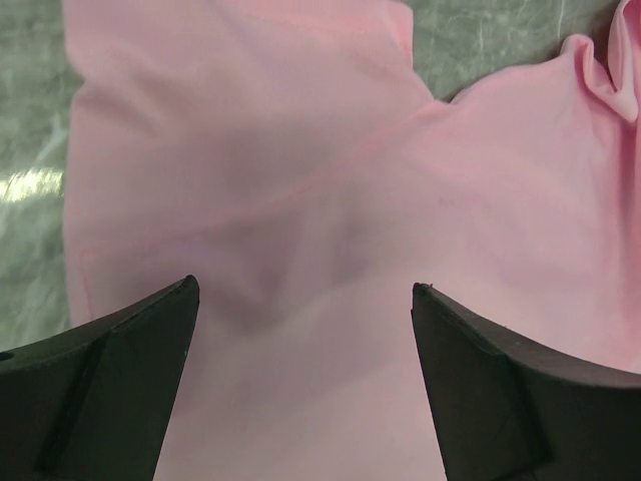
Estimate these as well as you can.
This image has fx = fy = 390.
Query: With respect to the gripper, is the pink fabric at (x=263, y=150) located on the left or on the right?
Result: left
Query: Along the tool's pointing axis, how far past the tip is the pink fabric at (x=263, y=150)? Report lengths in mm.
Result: 65 millimetres
